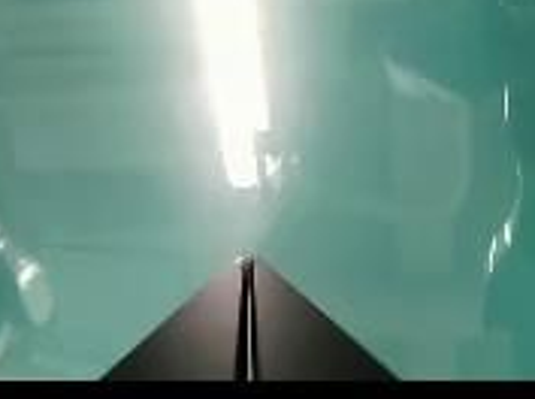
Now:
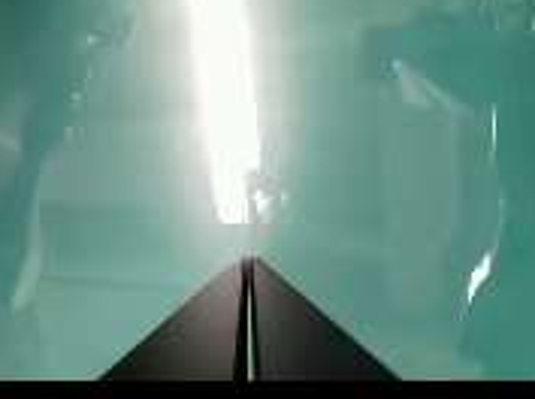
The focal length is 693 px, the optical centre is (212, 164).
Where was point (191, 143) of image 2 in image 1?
[198, 107]
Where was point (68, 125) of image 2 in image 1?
[62, 92]
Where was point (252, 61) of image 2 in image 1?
[262, 13]
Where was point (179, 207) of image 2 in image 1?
[187, 177]
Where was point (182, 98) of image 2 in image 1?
[186, 57]
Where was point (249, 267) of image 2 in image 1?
on the gripper
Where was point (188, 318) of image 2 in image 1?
on the gripper
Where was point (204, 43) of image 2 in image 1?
out of view
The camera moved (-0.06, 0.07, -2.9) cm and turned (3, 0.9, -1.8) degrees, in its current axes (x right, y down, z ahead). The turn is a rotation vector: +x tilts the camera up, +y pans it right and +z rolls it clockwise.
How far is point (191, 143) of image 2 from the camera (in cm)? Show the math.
Match in image 1: (198, 107)
Lens distortion: small
With the camera's turn undone = (198, 107) rotated by (-3, -0.9, 1.8) degrees = (188, 143)
Disparity in x = 188 - 191 = -3 px, too small to triangulate
Estimated depth ≈ 31.6 cm
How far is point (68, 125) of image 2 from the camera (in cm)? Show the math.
Match in image 1: (62, 92)
Lens distortion: small
With the camera's turn undone = (62, 92) rotated by (-3, -0.9, 1.8) degrees = (53, 123)
Disparity in x = 53 - 68 = -15 px
Pixels from centre = 53 - 212 = -159 px
Depth = (focal length * move right - pixels from centre * move ahead) / disparity = (693 * (-0.06) - (-159) * (-2.9)) / (-15) = (-41.58 - 461.1) / (-15) = -502.68 / (-15) = 33.5 cm
